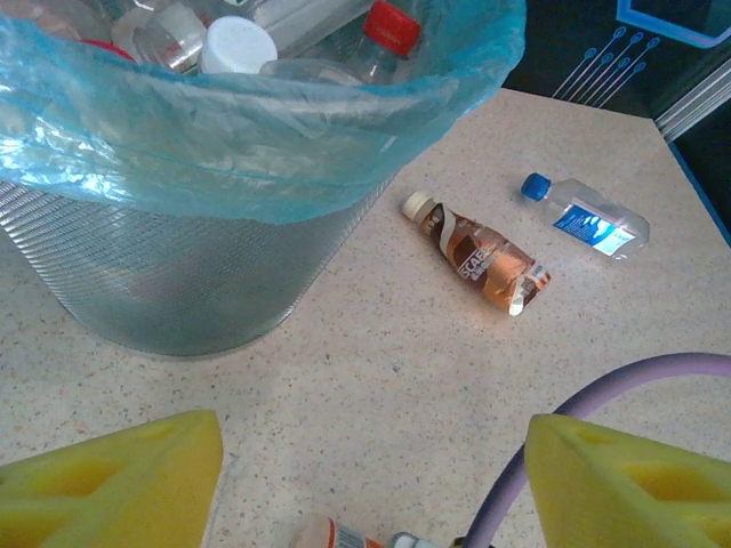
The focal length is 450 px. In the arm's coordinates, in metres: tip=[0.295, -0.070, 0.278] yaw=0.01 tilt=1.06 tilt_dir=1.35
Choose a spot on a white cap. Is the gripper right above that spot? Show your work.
White cap: at (237, 46)
Where the gripper would land: (227, 506)
Gap right in the picture ≈ -0.049 m (measured in the arm's xy plane; from this camera angle, the point appears right of the landing spot)
Gap up in the picture ≈ 0.163 m
Picture right, in the arm's axes = (cos(yaw), sin(yaw)) = (cos(0.01), sin(0.01)) = (1.000, 0.010)
Picture up, in the arm's axes = (-sin(yaw), cos(yaw)) = (-0.010, 1.000)
Move = gap right × picture right + gap up × picture up = -0.049 × (1.000, 0.010) + 0.163 × (-0.010, 1.000) = (-0.051, 0.163) m
New position = tip + move = (0.295, -0.070) + (-0.051, 0.163) = (0.244, 0.093) m
Length of the move = √((-0.051)² + 0.163²) = 0.171 m
Lined up (within 0.02 m)? 0.171 ≥ 0.02, so no
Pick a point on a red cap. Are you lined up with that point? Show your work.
Red cap: at (390, 27)
Where the gripper would land: (227, 506)
Gap right in the picture ≈ 0.020 m
Gap up in the picture ≈ 0.211 m
Picture right, in the arm's axes = (cos(yaw), sin(yaw)) = (cos(0.01), sin(0.01)) = (1.000, 0.010)
Picture up, in the arm's axes = (-sin(yaw), cos(yaw)) = (-0.010, 1.000)
Move = gap right × picture right + gap up × picture up = 0.020 × (1.000, 0.010) + 0.211 × (-0.010, 1.000) = (0.018, 0.211) m
New position = tip + move = (0.295, -0.070) + (0.018, 0.211) = (0.313, 0.141) m
Length of the move = √(0.018² + 0.211²) = 0.212 m
Lined up (within 0.02 m)? 0.212 ≥ 0.02, so no
